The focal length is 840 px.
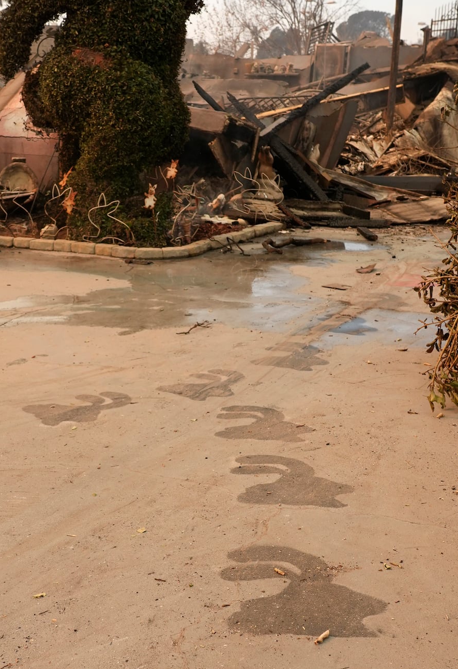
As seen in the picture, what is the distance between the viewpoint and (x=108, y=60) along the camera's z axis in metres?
10.1

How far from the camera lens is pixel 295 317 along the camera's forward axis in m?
6.98

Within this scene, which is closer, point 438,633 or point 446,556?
point 438,633

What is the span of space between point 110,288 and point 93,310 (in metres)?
1.01

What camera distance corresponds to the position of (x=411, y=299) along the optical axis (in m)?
7.79

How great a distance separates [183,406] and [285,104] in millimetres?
17197

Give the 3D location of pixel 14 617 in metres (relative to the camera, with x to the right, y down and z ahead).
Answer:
(-0.69, 0.91, 2.67)

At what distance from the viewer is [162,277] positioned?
8.66m

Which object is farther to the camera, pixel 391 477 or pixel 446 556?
pixel 391 477

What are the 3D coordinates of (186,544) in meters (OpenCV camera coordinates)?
(-0.16, 0.79, 3.16)

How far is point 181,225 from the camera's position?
11.0 m

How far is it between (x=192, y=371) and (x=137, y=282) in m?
3.14

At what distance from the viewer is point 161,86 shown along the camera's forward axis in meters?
10.4

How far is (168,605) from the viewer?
8.97ft

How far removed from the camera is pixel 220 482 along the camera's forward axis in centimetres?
371

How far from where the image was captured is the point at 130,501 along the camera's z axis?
138 inches

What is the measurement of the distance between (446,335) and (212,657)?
3104 millimetres

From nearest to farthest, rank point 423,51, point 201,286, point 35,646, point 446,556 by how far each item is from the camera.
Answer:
point 35,646 → point 446,556 → point 201,286 → point 423,51

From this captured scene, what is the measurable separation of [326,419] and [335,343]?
172 centimetres

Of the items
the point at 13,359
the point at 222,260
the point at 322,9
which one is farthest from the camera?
the point at 322,9

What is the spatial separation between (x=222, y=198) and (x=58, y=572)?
984 cm

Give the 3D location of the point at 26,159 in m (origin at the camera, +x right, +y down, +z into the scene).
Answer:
(-2.97, -2.56, 12.15)

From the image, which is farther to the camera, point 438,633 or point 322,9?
point 322,9
